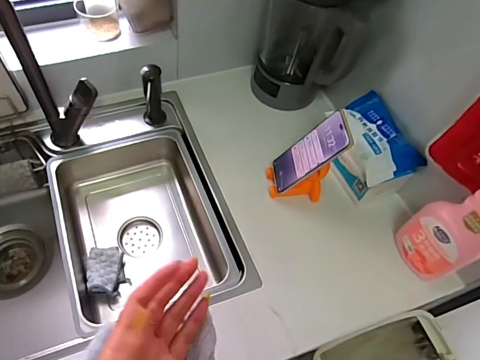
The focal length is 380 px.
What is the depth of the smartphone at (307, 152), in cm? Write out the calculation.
Edges: (274, 182), (347, 125)
True size across the line of sight ≈ 15.6 cm
Size in pixels = √((347 - 274)² + (182 - 125)²) = 93 px
Depth = focal length × true size / size in pixels = 380 × 15.6 / 93 = 63.7 cm
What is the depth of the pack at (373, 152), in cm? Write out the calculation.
Edges: (342, 109), (398, 187)
True size across the line of sight ≈ 17.3 cm
Size in pixels = √((398 - 342)² + (187 - 109)²) = 96 px
Depth = focal length × true size / size in pixels = 380 × 17.3 / 96 = 68.5 cm
